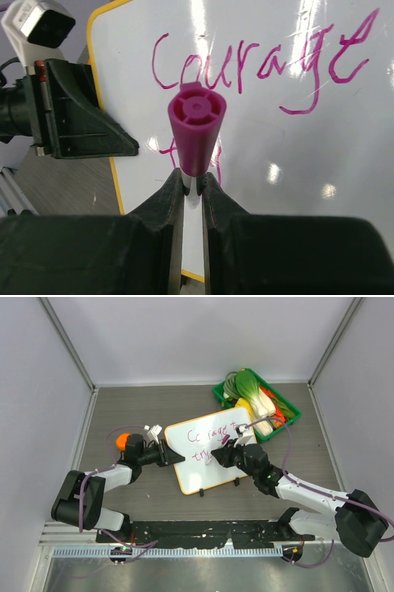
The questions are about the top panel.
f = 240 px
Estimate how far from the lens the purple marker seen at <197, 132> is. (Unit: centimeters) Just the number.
6.0
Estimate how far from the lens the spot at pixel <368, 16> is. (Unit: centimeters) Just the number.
12.9
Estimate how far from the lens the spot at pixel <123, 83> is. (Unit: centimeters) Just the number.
23.8
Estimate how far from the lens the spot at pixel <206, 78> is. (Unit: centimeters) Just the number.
18.8
